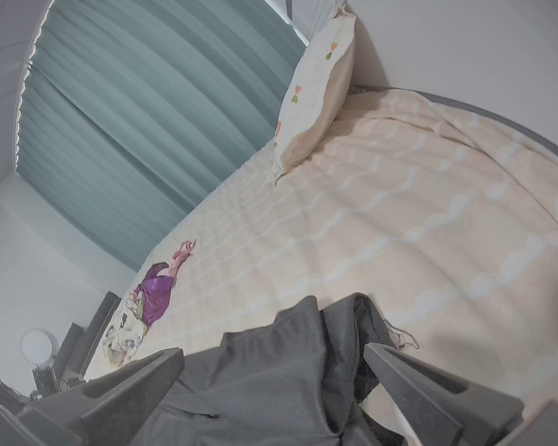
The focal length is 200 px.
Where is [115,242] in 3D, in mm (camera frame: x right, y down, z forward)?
(-2076, 186, 2049)

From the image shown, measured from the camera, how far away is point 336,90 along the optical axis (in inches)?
15.73

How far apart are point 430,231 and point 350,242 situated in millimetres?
86

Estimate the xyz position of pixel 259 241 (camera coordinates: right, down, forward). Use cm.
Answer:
(-3.5, 3.4, 36.1)

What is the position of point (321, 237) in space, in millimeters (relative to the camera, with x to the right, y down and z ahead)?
(57, 18, 262)

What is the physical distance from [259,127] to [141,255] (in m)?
2.077

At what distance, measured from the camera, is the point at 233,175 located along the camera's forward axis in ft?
3.700

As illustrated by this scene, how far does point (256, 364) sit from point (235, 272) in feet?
0.642

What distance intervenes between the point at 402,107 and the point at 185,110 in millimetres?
1462

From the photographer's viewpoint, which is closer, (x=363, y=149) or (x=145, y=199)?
(x=363, y=149)

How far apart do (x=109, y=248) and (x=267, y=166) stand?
107.05 inches

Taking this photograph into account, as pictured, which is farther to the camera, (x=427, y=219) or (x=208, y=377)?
(x=208, y=377)

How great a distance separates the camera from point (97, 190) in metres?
1.612

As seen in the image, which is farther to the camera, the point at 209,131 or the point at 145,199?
the point at 145,199

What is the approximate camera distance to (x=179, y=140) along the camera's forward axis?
4.684ft

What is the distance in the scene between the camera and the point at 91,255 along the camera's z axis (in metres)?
2.030

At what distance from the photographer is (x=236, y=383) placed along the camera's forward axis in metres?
0.159

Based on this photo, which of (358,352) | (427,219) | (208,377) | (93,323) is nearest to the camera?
(358,352)

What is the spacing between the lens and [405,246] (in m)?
0.171

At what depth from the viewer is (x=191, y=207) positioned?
1.791 metres

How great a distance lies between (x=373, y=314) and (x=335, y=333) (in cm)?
3.5

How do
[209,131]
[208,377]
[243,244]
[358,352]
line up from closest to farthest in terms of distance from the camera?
[358,352]
[208,377]
[243,244]
[209,131]

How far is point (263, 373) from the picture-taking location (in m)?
0.151
